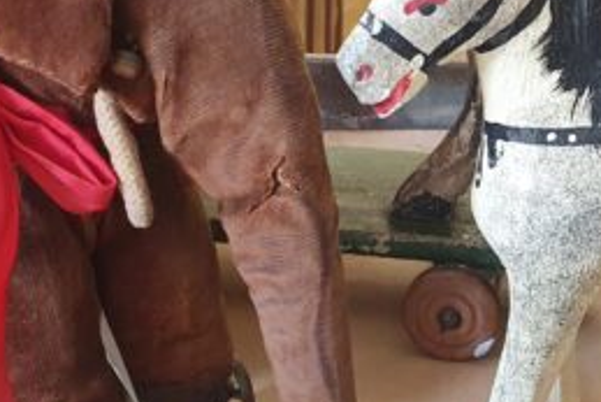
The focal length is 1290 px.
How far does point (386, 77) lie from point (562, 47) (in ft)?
0.36

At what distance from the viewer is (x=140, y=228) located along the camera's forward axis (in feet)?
2.84

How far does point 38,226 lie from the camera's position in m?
0.79

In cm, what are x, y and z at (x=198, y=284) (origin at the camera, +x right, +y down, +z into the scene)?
(-7, 6, 92)

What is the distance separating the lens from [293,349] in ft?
2.38

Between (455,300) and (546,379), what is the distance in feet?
0.87

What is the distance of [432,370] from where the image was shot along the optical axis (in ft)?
3.64

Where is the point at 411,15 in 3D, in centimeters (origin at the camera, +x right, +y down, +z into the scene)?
(6, -10, 73)

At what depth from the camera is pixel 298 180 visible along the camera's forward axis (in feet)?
2.27

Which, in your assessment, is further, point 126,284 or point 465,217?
point 465,217

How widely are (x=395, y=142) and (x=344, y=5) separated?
0.68 metres

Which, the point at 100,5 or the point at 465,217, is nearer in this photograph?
the point at 100,5

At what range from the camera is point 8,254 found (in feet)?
2.47

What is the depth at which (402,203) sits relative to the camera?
1157 mm

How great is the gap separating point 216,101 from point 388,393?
0.46 metres

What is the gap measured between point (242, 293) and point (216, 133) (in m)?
0.56

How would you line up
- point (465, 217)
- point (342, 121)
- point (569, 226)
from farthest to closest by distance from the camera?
1. point (342, 121)
2. point (465, 217)
3. point (569, 226)

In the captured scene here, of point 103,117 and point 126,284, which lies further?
point 126,284

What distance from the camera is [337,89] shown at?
53.0 inches

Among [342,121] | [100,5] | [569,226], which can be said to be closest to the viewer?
[100,5]

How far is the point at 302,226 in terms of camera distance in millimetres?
699

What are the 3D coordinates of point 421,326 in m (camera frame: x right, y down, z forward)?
(0.10, 0.11, 1.12)

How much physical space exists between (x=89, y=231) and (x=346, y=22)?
1.43 meters
